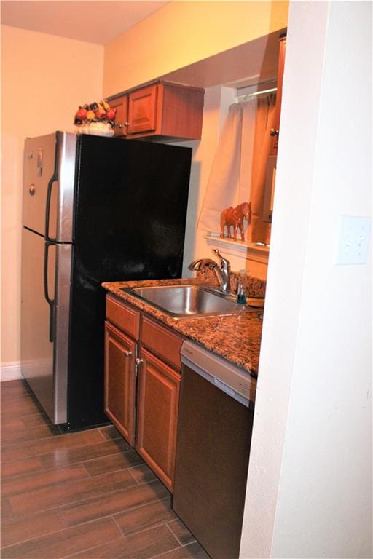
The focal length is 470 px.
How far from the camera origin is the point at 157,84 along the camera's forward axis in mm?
2654

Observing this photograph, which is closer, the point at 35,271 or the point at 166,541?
the point at 166,541

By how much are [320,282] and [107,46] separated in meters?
2.87

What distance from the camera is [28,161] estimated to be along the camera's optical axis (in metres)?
3.04

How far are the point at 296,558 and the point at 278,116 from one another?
4.87ft

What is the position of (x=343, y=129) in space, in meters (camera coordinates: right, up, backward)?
(0.34, 0.33, -1.03)

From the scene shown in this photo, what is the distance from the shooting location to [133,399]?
7.73 feet

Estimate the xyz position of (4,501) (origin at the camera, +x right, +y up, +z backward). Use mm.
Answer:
(-820, -1004, -2129)

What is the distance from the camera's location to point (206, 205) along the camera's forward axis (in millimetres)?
2816

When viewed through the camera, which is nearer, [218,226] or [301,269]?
[301,269]

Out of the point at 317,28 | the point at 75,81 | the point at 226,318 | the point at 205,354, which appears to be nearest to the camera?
the point at 317,28

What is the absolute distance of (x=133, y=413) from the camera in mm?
2365

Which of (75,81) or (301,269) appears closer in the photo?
(301,269)

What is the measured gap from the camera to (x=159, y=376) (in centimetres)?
210

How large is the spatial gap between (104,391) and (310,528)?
1699mm

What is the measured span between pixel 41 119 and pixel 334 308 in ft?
9.24

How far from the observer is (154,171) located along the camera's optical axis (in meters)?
2.74

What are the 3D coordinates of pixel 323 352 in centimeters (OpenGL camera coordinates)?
(33, -18, -113)

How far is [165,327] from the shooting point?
2039mm

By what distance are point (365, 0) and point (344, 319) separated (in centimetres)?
71

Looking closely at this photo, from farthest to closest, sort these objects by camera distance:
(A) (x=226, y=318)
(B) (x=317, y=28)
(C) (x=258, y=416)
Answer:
1. (A) (x=226, y=318)
2. (C) (x=258, y=416)
3. (B) (x=317, y=28)

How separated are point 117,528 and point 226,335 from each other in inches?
38.5

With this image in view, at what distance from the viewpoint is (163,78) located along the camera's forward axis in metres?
2.58
